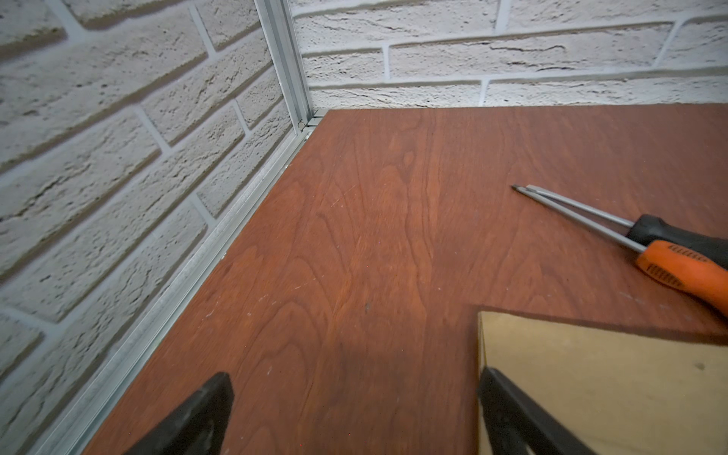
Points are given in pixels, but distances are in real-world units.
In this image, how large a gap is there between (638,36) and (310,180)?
41.7 cm

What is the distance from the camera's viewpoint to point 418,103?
416 mm

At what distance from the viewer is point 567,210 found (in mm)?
213

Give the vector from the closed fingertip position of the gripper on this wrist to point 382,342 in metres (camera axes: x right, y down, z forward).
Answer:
(0.016, 0.017, 0.075)

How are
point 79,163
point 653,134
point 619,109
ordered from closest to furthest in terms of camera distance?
point 79,163, point 653,134, point 619,109

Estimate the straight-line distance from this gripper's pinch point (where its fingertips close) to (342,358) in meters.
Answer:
0.078

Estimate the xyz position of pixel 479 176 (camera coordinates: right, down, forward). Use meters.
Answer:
(0.125, -0.056, 0.264)

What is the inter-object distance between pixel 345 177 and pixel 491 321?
8.21 inches

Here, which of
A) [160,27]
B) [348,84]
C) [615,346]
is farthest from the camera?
[348,84]

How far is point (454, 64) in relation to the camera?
0.366 metres

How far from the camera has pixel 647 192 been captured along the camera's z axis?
21.8 centimetres

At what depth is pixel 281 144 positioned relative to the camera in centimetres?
37.5

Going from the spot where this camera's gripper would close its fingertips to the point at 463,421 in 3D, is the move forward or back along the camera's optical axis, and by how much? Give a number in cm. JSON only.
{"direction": "forward", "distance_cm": 4.0}

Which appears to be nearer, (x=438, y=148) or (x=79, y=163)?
(x=79, y=163)

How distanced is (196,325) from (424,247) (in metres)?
0.199

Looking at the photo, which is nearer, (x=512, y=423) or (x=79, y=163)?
(x=512, y=423)

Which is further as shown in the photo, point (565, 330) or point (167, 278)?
point (167, 278)

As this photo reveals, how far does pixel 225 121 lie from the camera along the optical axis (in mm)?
285

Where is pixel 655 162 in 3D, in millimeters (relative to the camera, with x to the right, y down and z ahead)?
(280, -64, 241)

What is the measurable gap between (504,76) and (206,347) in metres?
0.462

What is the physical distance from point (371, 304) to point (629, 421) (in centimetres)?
14.2

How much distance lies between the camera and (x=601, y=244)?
0.192 m

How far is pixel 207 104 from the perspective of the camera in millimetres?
263

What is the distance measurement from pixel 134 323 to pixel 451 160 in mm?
337

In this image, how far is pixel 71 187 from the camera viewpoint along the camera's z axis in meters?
0.169

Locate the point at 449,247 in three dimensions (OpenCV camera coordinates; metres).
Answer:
(0.076, 0.010, 0.212)

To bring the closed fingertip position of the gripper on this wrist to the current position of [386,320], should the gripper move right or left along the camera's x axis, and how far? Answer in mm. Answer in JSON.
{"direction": "right", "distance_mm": 20}
